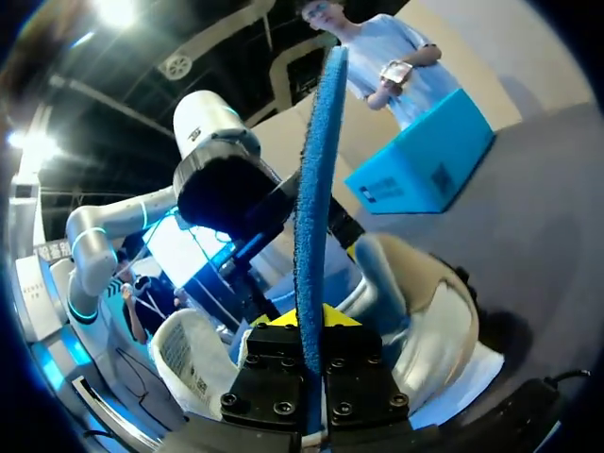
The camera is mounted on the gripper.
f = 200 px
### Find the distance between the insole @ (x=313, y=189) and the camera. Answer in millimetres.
67 millimetres.

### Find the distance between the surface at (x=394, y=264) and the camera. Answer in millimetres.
86 millimetres.

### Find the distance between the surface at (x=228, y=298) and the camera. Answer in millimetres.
1935 millimetres.

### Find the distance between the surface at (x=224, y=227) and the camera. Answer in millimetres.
159 millimetres.

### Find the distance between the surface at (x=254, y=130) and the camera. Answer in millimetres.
1726 millimetres.

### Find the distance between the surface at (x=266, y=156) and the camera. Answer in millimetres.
1726 millimetres.

